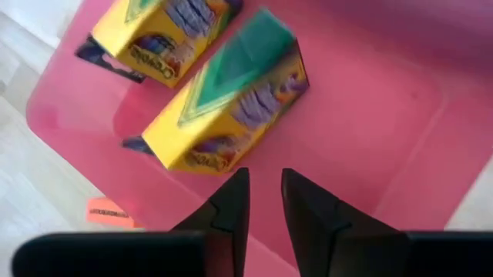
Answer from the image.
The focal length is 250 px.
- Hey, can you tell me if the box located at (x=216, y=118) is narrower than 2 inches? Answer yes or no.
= no
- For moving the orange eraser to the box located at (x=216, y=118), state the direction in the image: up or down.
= up
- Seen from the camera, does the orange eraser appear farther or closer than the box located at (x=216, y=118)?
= farther
